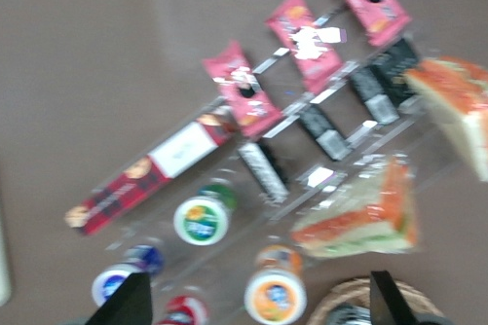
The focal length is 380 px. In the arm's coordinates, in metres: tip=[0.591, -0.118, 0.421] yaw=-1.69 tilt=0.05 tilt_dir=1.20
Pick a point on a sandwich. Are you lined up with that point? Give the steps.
Sandwich: pixel (469, 113)
Where the gripper would land: (296, 150)
Error right in the image ~ 0.155 m
Error up in the image ~ 0.060 m
Image right, in the arm's axes = (cos(yaw), sin(yaw)) = (cos(-1.69), sin(-1.69)) = (-0.119, -0.993)
Image up, in the arm's axes = (-sin(yaw), cos(yaw)) = (0.993, -0.119)
Move = error right * image right + error up * image up = 0.155 * (-0.119, -0.993) + 0.060 * (0.993, -0.119) = (0.041, -0.161) m
Goal = tip + move = (0.591, -0.118) + (0.041, -0.161) = (0.632, -0.279) m
Length of the move = sqrt(0.041**2 + (-0.161)**2) = 0.166 m
Lined up (within 0.02 m)? 0.166 >= 0.02, so no
